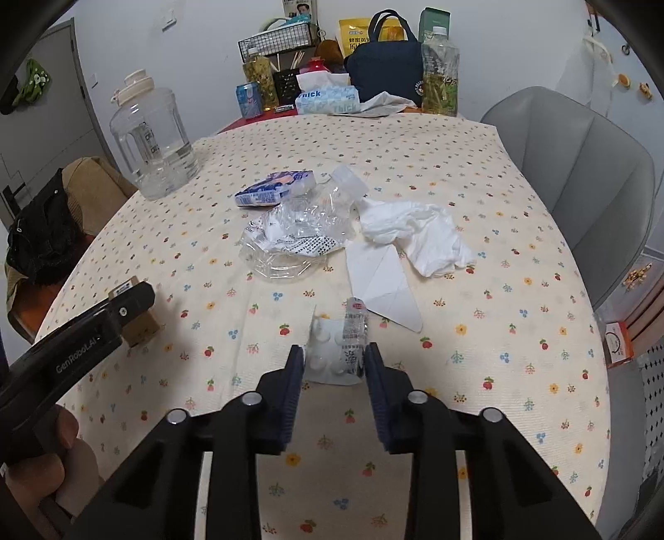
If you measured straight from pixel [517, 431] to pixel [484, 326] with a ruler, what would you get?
I get 102 millimetres.
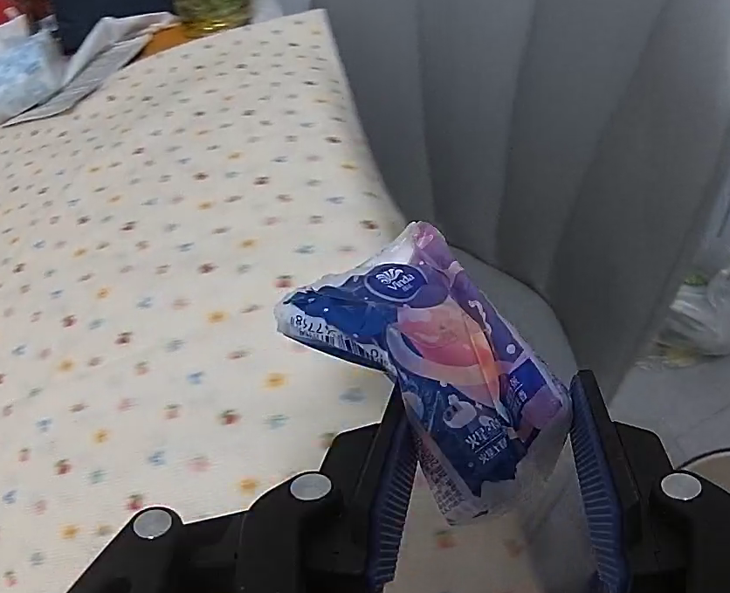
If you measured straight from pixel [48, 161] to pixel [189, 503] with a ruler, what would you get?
I get 340 millimetres.
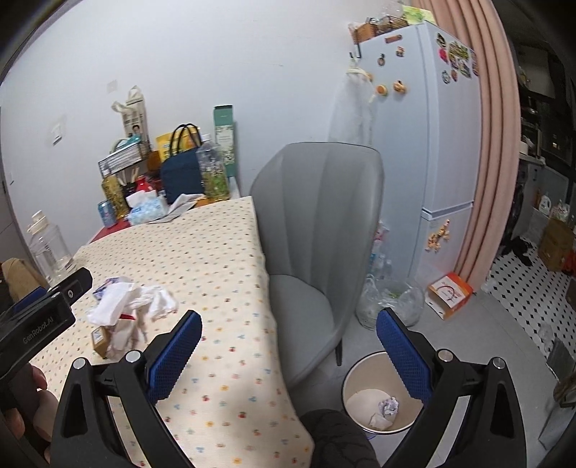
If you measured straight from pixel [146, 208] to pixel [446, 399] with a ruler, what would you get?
I get 808 millimetres.
